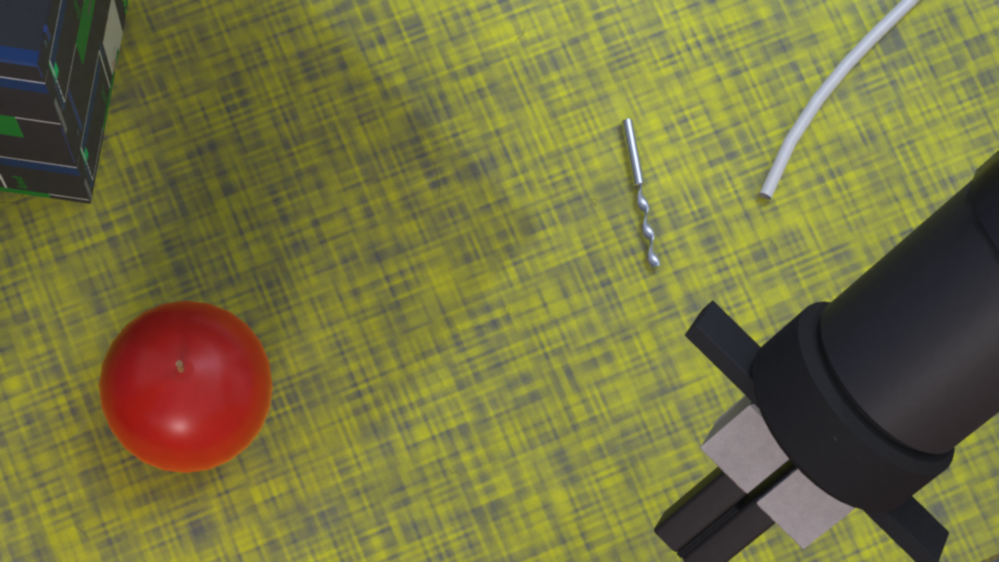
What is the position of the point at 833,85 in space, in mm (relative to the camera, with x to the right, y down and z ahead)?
(140, -82, 906)

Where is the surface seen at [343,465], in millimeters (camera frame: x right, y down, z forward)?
(-62, 73, 856)

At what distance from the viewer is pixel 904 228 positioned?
0.898 meters

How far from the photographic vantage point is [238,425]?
2.654 feet

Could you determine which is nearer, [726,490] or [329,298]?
[726,490]

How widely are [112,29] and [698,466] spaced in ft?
0.961

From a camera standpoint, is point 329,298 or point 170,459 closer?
point 170,459

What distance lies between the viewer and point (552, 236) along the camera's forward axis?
0.886 metres

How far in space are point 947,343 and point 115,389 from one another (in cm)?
33.3

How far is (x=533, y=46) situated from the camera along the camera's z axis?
35.68 inches

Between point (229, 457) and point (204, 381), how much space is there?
1.45 inches

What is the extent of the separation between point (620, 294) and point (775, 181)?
0.265ft

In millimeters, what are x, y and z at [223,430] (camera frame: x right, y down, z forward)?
(-103, 56, 805)

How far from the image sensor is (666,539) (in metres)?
0.696

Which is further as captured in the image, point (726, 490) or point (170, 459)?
point (170, 459)

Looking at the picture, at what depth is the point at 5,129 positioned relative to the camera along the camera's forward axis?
79.2cm

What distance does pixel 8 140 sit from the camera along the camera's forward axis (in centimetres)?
80.5

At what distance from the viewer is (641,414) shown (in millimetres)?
870

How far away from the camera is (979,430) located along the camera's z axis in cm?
87.9

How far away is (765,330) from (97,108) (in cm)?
28.3

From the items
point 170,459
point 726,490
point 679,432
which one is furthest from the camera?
point 679,432

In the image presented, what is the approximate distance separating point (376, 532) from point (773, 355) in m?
0.250

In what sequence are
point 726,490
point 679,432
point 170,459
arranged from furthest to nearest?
point 679,432 → point 170,459 → point 726,490
